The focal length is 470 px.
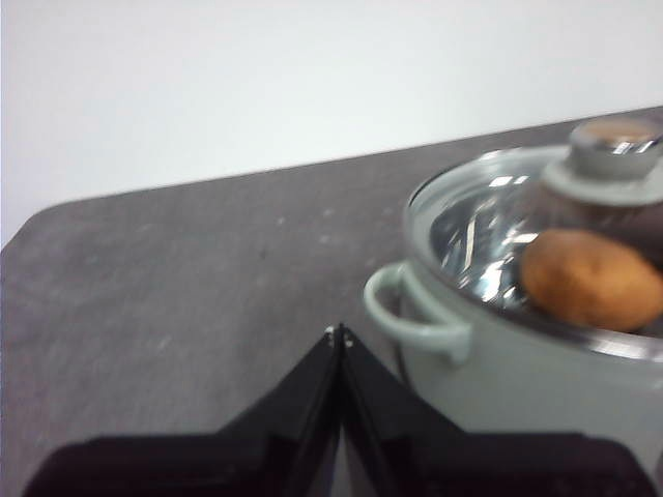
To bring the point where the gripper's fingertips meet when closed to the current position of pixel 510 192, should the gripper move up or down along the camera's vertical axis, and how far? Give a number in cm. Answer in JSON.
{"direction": "up", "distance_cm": 7.1}

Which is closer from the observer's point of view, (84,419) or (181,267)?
(84,419)

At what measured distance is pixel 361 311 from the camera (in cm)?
44.3

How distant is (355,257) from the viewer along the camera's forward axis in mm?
524

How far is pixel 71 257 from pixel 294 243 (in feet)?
0.912

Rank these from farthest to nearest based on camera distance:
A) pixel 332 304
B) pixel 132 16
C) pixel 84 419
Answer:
pixel 132 16, pixel 332 304, pixel 84 419

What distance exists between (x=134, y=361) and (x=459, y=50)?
64.9cm

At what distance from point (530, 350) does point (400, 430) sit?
15.6 centimetres

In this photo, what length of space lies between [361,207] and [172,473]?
58.3cm

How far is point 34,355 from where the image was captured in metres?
0.432

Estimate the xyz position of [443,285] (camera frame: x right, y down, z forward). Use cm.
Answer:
(5.5, 1.9, 24.7)

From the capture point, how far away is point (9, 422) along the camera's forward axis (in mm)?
366

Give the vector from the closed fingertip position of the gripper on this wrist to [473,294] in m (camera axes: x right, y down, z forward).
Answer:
(0.066, -0.005, 0.098)

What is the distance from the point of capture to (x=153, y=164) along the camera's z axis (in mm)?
736

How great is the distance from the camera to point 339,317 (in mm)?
438

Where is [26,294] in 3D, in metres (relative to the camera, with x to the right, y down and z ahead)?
(-0.345, 0.050, 0.521)

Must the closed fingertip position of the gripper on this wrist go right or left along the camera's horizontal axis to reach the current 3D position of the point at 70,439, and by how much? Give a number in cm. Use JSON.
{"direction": "left", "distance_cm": 19.7}

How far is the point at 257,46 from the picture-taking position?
2.250 ft

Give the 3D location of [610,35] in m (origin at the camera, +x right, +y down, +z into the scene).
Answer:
(0.454, -0.358, 0.788)

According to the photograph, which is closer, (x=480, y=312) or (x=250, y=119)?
(x=480, y=312)

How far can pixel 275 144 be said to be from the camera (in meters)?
0.759

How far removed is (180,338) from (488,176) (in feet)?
0.993

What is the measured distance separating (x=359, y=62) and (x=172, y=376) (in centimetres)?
54.3

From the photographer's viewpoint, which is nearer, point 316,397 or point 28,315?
point 316,397

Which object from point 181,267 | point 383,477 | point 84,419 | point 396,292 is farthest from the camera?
point 181,267

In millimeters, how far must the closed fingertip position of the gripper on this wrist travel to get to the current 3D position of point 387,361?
263

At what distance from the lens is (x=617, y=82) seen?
834 millimetres
